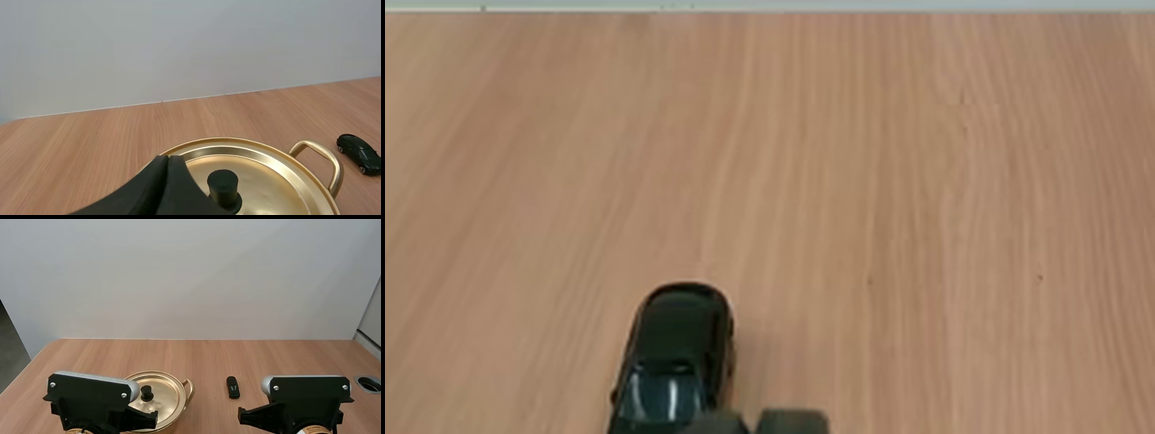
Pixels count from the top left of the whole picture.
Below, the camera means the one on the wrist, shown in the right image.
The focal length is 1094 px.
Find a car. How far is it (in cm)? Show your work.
Pixel: (670, 382)
Endpoints: (616, 382), (724, 404)
Span in pixels = sqrt((724 - 616)^2 + (404 - 382)^2) = 110 px
Physical span ≈ 2.8 cm
Depth = focal length * physical span / span in pixels = 1094 * 2.8 / 110 = 27.8 cm
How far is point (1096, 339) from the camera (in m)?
0.317
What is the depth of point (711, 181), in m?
0.382
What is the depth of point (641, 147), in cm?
39.9
